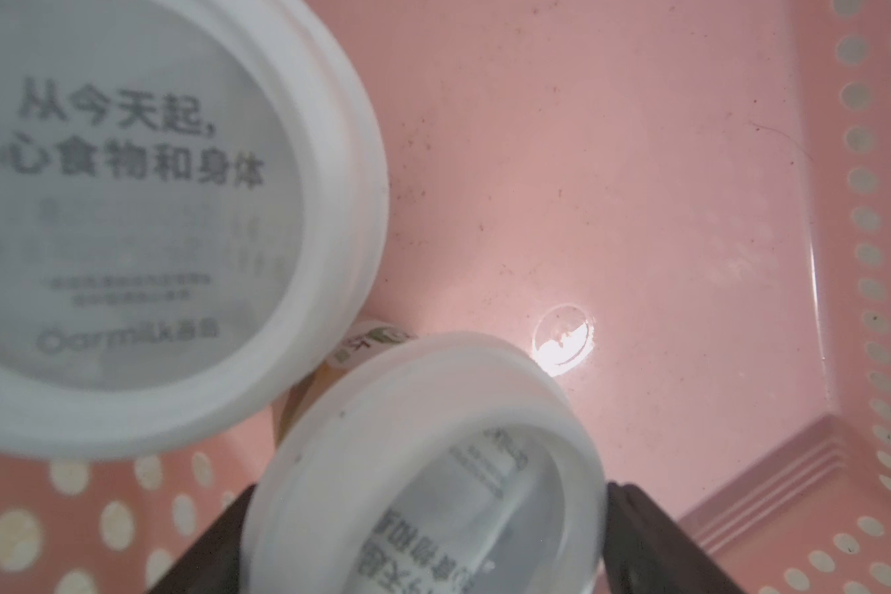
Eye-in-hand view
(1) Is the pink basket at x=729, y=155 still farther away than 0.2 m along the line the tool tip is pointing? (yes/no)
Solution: No.
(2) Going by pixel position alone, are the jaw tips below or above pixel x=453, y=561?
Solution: Above.
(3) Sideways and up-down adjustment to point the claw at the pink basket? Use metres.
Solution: 0.109 to the right, 0.041 up
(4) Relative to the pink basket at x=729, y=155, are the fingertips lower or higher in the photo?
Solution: Lower.
